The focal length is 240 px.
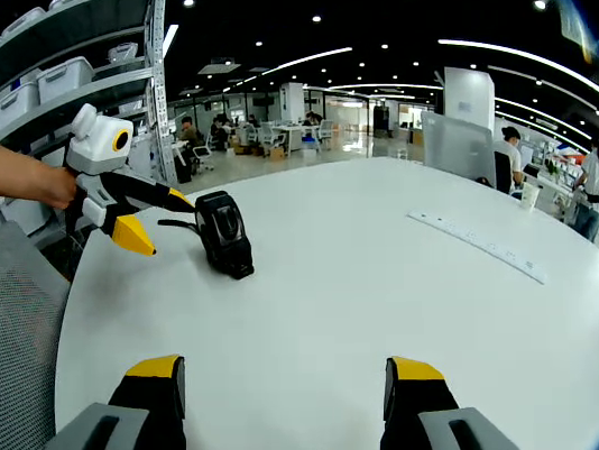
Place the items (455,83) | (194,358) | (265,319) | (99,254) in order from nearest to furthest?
(194,358), (265,319), (99,254), (455,83)

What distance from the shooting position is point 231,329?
7.69 inches

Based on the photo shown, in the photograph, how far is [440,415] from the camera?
0.048 meters

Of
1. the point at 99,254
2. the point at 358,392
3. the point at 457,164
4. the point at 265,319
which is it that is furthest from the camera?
the point at 457,164

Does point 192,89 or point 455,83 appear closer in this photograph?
point 455,83

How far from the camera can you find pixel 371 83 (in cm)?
490.1

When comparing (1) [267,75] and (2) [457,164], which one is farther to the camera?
(1) [267,75]

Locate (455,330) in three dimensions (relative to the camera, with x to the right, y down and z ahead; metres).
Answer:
(0.154, 0.098, 0.177)

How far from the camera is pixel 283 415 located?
12.2 centimetres

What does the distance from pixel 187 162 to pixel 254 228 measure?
403.7 cm

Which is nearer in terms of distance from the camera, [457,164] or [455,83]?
[457,164]

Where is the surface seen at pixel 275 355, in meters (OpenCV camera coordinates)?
(-0.019, 0.105, 0.171)

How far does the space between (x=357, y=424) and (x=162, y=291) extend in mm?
247

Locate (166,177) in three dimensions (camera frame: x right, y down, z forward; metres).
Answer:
(-0.593, -0.223, 0.937)

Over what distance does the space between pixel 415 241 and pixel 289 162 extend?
161.24 inches

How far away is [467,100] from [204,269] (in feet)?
15.816

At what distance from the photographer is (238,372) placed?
15.4 cm

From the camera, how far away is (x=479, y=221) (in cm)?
39.8

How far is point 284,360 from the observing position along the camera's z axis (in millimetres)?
166

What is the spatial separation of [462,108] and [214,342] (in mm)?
4847

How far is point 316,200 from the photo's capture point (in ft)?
1.601

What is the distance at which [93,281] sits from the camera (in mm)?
253

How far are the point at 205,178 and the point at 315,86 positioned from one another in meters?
3.674
